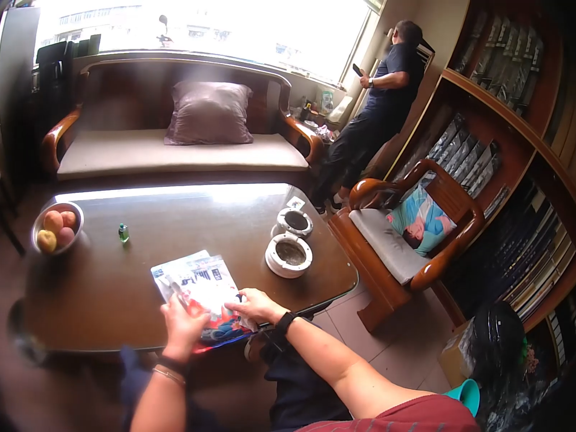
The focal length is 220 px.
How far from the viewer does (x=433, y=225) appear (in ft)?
4.00

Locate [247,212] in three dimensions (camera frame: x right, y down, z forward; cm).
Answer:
(-15.1, -1.3, 81.1)

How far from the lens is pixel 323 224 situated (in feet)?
2.98

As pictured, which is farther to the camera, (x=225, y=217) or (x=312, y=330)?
(x=225, y=217)

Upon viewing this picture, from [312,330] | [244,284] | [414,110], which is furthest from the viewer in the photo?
[414,110]

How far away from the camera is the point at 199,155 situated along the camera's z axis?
1.12 m

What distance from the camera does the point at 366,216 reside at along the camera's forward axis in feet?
4.16

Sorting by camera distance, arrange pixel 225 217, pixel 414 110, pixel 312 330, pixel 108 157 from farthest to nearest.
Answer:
pixel 414 110 → pixel 108 157 → pixel 225 217 → pixel 312 330

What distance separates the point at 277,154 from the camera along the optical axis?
1368 millimetres

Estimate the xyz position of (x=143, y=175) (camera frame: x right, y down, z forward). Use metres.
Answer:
(-0.757, -0.210, 0.969)

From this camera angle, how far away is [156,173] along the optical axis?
0.99 meters

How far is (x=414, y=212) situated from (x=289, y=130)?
1114mm

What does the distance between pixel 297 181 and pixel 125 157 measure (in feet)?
3.44

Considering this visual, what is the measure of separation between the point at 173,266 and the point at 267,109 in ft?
5.07

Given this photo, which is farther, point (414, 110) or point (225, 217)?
point (414, 110)

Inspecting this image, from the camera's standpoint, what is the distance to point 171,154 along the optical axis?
106.7 cm

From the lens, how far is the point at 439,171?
139.2 cm

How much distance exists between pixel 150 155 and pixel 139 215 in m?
0.58

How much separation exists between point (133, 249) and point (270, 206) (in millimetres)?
553

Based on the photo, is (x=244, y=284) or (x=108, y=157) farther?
(x=108, y=157)

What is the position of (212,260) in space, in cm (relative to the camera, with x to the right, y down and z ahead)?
(-20.8, 12.6, 58.2)

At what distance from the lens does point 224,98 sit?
124.8 centimetres

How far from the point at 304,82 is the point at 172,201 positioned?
171.9 cm
